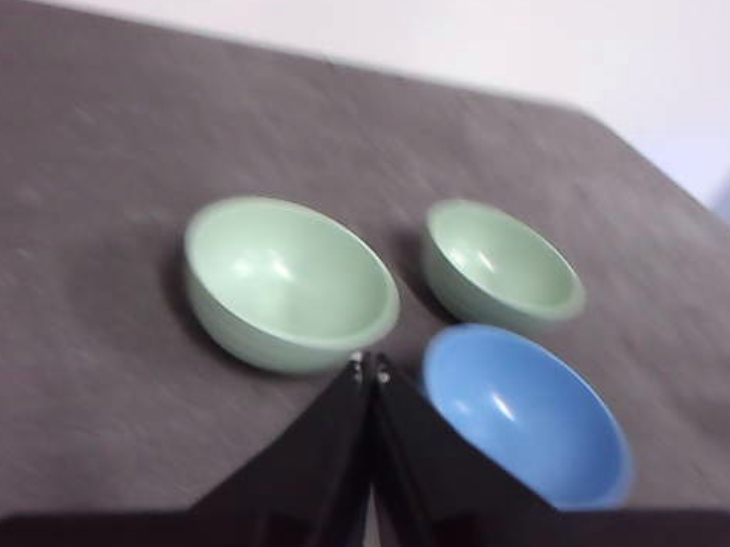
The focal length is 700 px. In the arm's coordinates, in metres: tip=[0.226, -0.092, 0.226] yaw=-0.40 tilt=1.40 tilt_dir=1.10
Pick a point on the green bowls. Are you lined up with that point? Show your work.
Green bowls: at (289, 283)
Where the gripper would land if it went straight down: below the image
Offset right in the image ≈ 0.019 m
Offset up in the image ≈ 0.306 m
Image right, in the arm's axes = (cos(yaw), sin(yaw)) = (cos(-0.40), sin(-0.40)) = (0.921, -0.389)
Image up, in the arm's axes = (-sin(yaw), cos(yaw)) = (0.389, 0.921)
Move = offset right × image right + offset up × image up = 0.019 × (0.921, -0.389) + 0.306 × (0.389, 0.921) = (0.137, 0.274) m
Goal = tip + move = (0.226, -0.092) + (0.137, 0.274) = (0.363, 0.182) m
Length of the move = √(0.137² + 0.274²) = 0.306 m
Lined up (within 0.02 m)? 0.306 ≥ 0.02, so no
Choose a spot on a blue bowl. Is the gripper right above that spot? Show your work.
Blue bowl: at (527, 415)
Where the gripper would land if it went straight down: below the image
Offset right in the image ≈ 0.200 m
Offset up in the image ≈ 0.249 m
Image right, in the arm's axes = (cos(yaw), sin(yaw)) = (cos(-0.40), sin(-0.40)) = (0.921, -0.389)
Image up, in the arm's axes = (-sin(yaw), cos(yaw)) = (0.389, 0.921)
Move = offset right × image right + offset up × image up = 0.200 × (0.921, -0.389) + 0.249 × (0.389, 0.921) = (0.281, 0.152) m
Goal = tip + move = (0.226, -0.092) + (0.281, 0.152) = (0.507, 0.060) m
Length of the move = √(0.281² + 0.152²) = 0.319 m
Lined up (within 0.02 m)? 0.319 ≥ 0.02, so no
